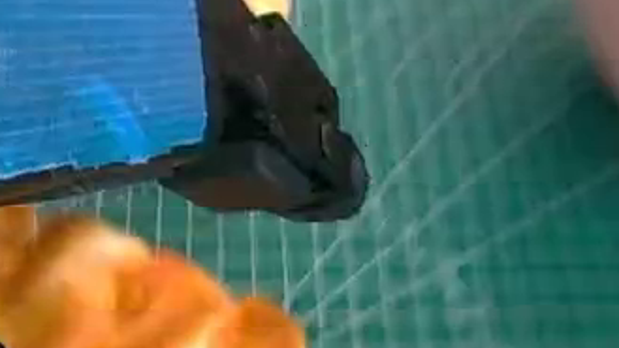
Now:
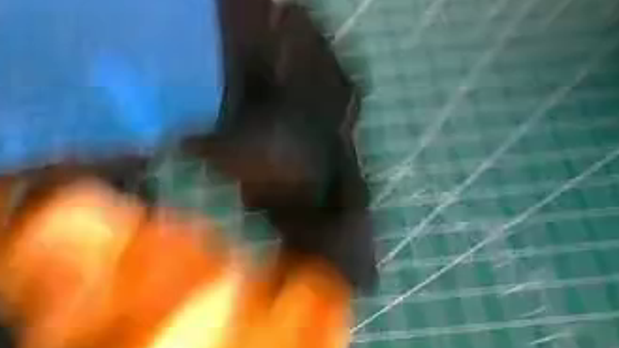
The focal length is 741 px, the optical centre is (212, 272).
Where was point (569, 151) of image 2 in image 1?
[519, 195]
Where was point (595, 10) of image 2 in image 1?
[554, 65]
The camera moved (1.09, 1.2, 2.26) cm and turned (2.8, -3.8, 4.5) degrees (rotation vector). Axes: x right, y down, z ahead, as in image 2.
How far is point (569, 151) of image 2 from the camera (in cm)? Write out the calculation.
Match in image 1: (519, 195)
Lens distortion: small
Without the rotation = (519, 195) rotated by (-2.8, 3.8, -4.5) degrees = (571, 203)
Parallax in y = 203 - 151 = 52 px
Pixels from centre = 203 - 272 = -69 px
Depth = (focal length × move down - pixels from centre × move ahead) / parallax = (741 × 1.2 - (-69) × 2.26) / 52 = (889.2 - (-155.94)) / 52 = 1045.14 / 52 = 20.1 cm
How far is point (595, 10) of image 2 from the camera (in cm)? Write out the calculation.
Match in image 1: (554, 65)
Lens distortion: small
Without the rotation = (554, 65) rotated by (-2.8, 3.8, -4.5) degrees = (594, 69)
Parallax in y = 69 - 10 = 59 px
Pixels from centre = 69 - 272 = -203 px
Depth = (focal length × move down - pixels from centre × move ahead) / parallax = (741 × 1.2 - (-203) × 2.26) / 59 = (889.2 - (-458.78)) / 59 = 1347.98 / 59 = 22.8 cm
